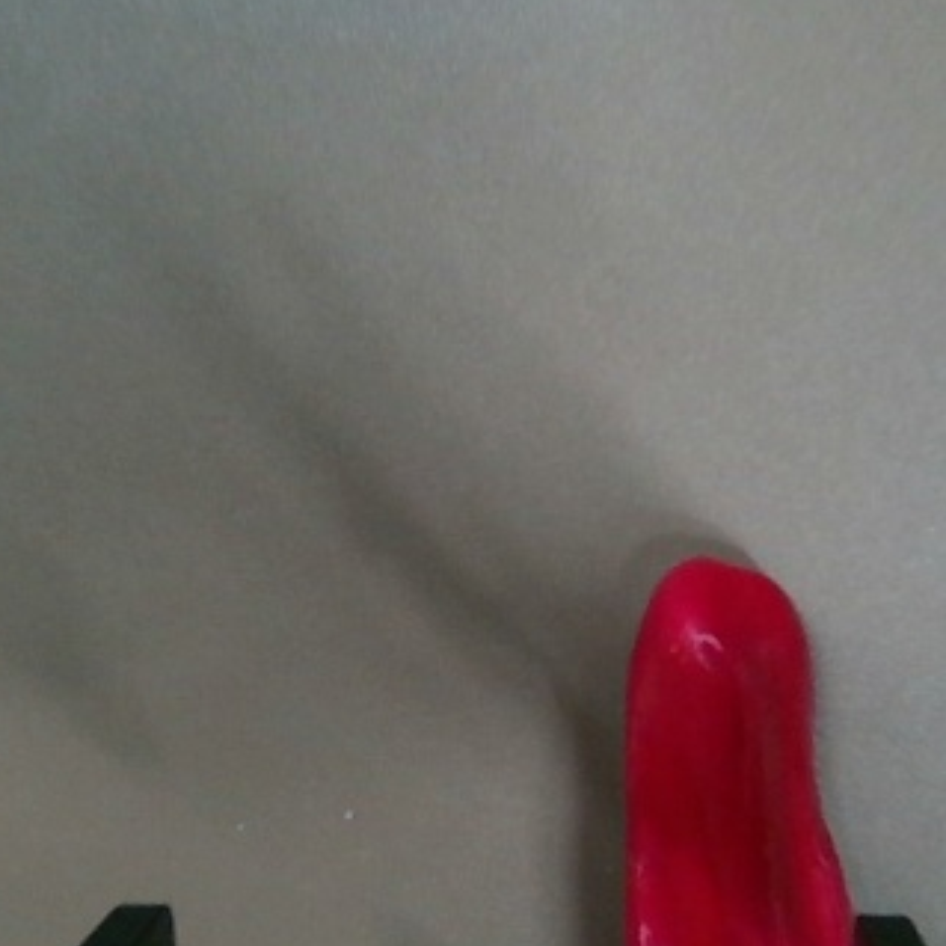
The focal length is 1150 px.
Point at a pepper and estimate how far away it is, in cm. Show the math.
Pixel: (736, 905)
Edges: (627, 901), (850, 903)
Apparent size = sqrt((850 - 627)**2 + (903 - 901)**2) = 223 px
True size ~ 3.5 cm
Distance = focal length * true size / apparent size = 1150 * 3.5 / 223 = 18.0 cm
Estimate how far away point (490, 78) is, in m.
0.174
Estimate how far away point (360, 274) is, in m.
0.180
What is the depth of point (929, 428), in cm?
18.1
